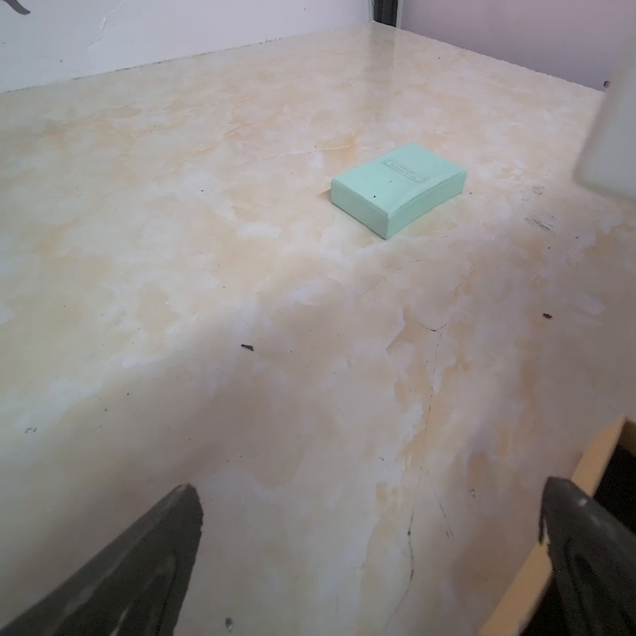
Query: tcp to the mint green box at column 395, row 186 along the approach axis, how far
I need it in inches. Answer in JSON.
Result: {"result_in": 6.6}
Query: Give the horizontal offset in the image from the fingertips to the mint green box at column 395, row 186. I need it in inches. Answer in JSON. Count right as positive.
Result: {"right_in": 0.7}
